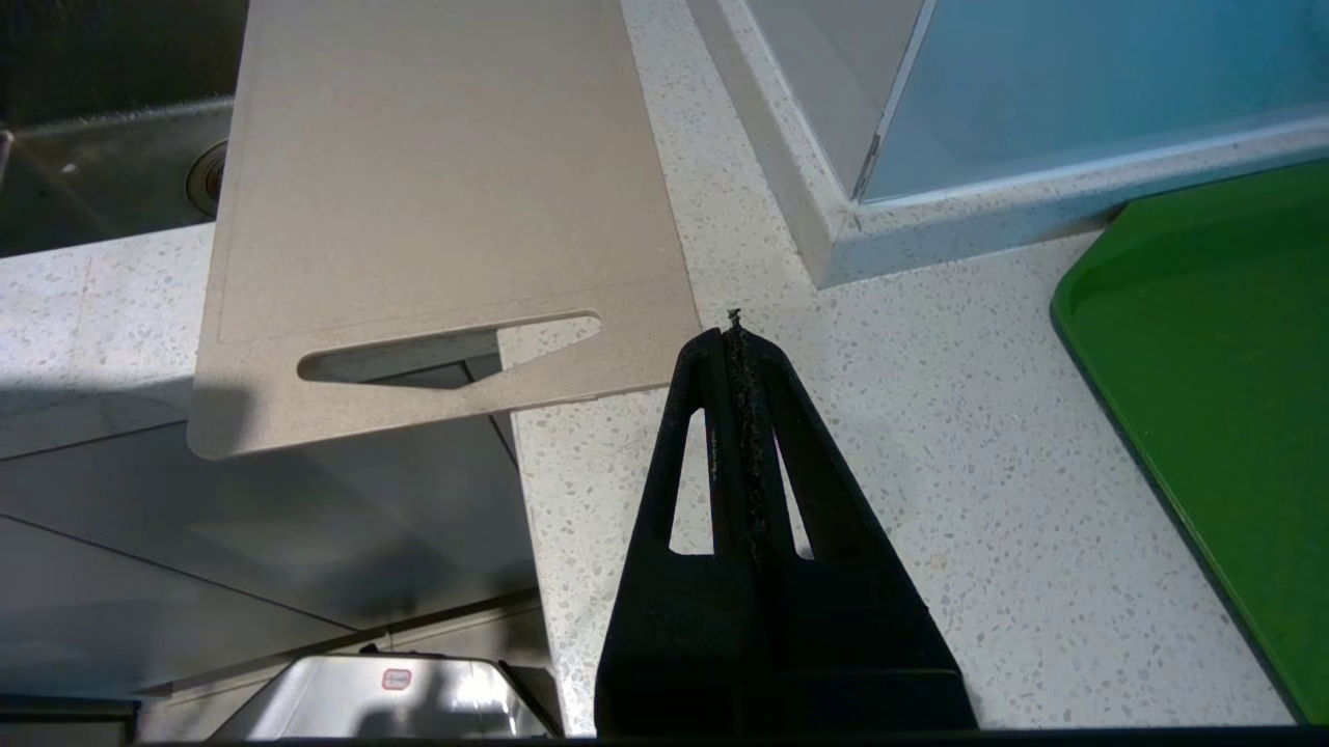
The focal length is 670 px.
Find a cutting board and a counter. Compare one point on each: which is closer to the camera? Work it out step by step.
Cutting board: pixel (436, 176), depth ≈ 39.7 cm
Counter: pixel (933, 436), depth ≈ 33.1 cm
Comparison: 33.1 < 39.7
Closer: counter
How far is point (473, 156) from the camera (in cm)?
40.5
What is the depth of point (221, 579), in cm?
66.0
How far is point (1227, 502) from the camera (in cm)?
31.7
